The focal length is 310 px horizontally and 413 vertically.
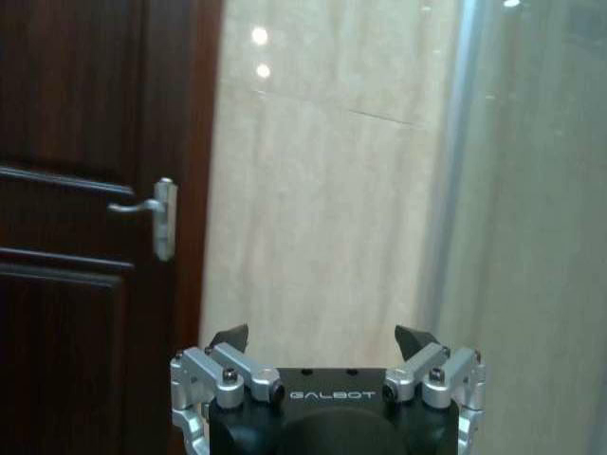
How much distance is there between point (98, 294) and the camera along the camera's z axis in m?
0.745

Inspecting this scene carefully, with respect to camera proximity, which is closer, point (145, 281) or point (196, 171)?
point (196, 171)

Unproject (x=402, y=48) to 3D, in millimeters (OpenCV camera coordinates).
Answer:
(206, -302, 679)

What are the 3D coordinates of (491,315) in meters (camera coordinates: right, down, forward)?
(0.468, 0.161, 0.787)

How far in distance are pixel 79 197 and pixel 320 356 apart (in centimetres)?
63.2

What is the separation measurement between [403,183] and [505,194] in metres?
0.271

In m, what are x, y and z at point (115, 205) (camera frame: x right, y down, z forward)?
(-0.461, -0.046, 0.727)

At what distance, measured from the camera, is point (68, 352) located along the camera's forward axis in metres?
0.754

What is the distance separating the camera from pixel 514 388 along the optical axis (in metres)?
0.825

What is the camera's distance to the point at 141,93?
27.84 inches

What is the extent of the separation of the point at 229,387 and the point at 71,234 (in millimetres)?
797

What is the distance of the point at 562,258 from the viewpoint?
807 mm

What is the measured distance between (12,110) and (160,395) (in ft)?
1.968

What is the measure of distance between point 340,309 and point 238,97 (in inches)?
16.54

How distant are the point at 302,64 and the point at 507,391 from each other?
0.819 meters

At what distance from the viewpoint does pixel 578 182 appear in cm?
79.0

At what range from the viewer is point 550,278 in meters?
0.808

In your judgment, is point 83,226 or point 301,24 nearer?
point 301,24

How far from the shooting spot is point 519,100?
0.732 metres

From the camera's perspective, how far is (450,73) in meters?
0.698

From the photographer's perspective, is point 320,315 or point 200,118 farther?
point 320,315
